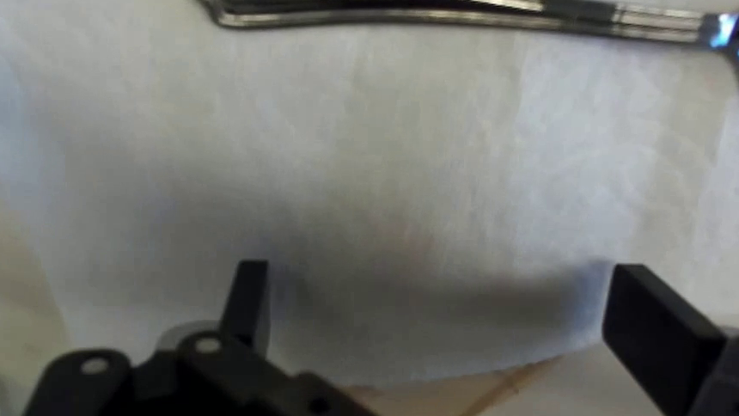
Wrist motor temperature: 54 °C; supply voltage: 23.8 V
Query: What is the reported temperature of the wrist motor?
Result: 54 °C
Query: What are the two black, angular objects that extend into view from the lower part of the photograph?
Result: The gripper's fingers
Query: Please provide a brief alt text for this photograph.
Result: A black gripper is positioned above a pale, thin sheet, with a shiny metallic object near the top edge.
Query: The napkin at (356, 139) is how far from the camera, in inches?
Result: About 6 inches.
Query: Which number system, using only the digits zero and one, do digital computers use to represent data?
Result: The binary system
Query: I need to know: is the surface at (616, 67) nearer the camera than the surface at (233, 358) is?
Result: No.
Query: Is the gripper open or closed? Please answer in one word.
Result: Open
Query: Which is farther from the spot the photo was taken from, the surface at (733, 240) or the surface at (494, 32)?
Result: The surface at (733, 240).
